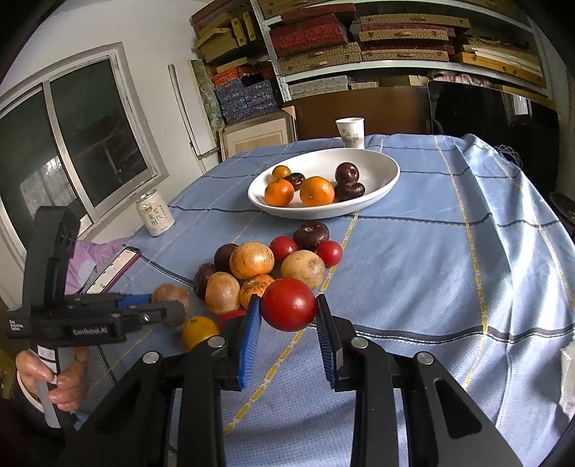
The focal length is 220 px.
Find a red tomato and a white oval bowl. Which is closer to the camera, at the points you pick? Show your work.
Red tomato: at (288, 304), depth ≈ 11.0 cm
White oval bowl: at (377, 176), depth ≈ 34.7 cm
Depths: 11.0 < 34.7
Answer: red tomato
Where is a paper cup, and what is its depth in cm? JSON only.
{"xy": [350, 132], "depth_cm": 47.3}
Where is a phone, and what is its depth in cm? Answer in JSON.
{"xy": [113, 269], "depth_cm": 34.8}
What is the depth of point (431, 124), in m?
0.937
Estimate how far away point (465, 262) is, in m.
0.177
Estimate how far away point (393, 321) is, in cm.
16.1
